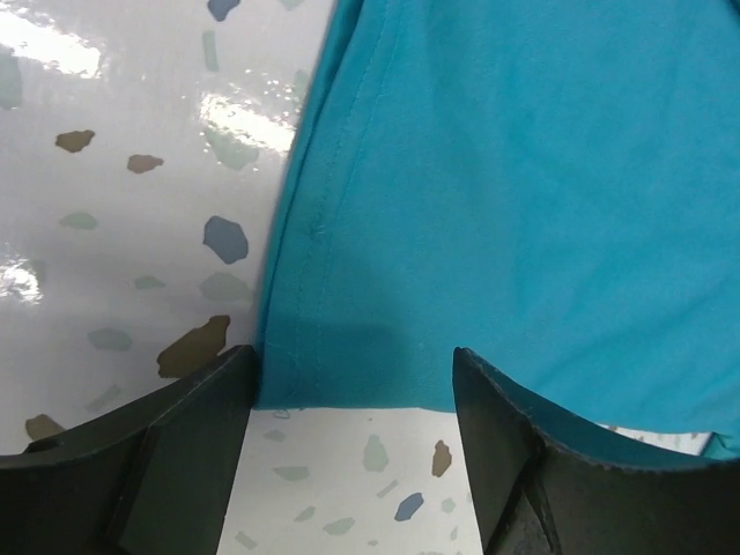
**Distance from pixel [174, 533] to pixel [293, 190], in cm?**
9.8 centimetres.

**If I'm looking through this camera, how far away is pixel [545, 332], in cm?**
21.2 centimetres.

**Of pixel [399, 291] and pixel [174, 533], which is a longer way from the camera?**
Pixel [399, 291].

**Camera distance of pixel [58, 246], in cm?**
11.9 centimetres.

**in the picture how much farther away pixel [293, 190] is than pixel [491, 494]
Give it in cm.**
4.4 centimetres.

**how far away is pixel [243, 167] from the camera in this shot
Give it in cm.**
13.6 centimetres.

